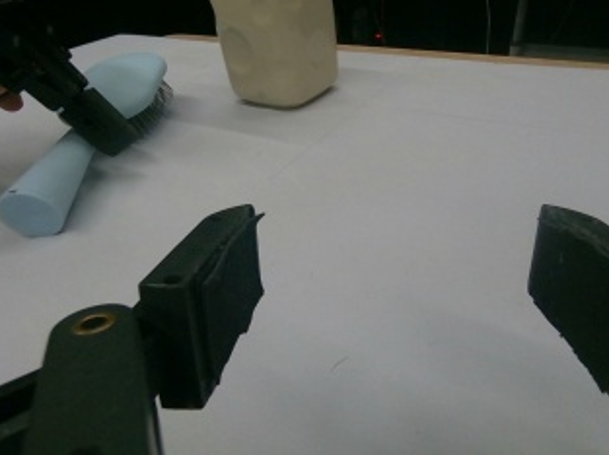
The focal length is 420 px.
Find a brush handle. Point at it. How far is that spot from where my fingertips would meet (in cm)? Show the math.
Where the fingertips would meet: pixel (394, 246), depth ≈ 11.2 cm
Brush handle: pixel (34, 205), depth ≈ 22.2 cm
Ahead = object depth - fingertip depth = 22.2 - 11.2 = 11.0 cm
Right of the fingertips ≈ -18.2 cm
Down from the fingertips ≈ -1.5 cm
Total distance = √(ahead² + right² + down²) = √(11.0² + (-18.2)² + (-1.5)²) = 21.3 cm
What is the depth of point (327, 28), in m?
0.36
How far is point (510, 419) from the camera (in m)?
0.14
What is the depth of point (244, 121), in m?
0.35
